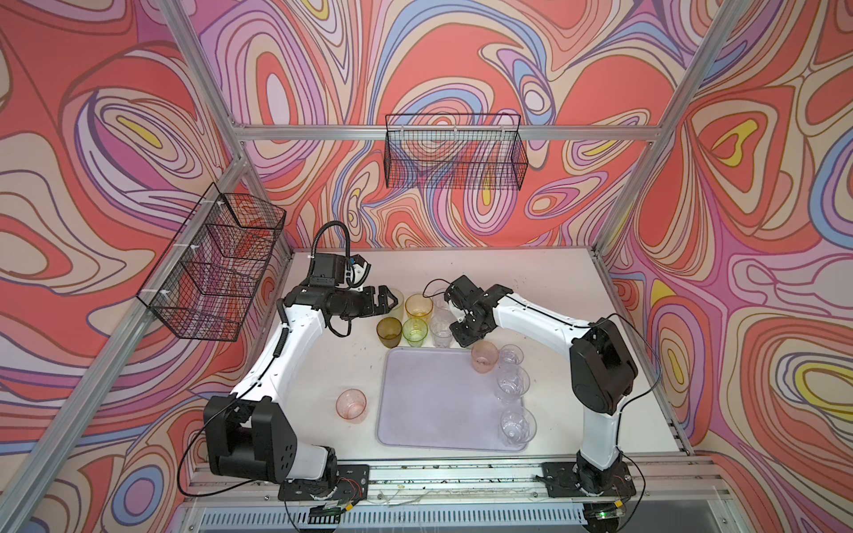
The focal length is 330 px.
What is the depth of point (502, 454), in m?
0.79
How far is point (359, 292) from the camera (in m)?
0.74
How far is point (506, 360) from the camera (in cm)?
94.3
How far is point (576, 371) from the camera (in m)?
0.52
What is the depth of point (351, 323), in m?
0.73
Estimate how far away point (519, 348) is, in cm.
89.2
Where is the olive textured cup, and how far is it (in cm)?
(389, 329), 97.5 cm
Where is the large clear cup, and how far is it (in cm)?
(517, 427), 82.5 cm
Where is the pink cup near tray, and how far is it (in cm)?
(351, 405), 86.1 cm
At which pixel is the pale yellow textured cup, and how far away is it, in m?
(397, 312), 0.945 m
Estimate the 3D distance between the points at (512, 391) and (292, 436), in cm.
59.6
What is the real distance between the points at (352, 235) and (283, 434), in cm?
87.0
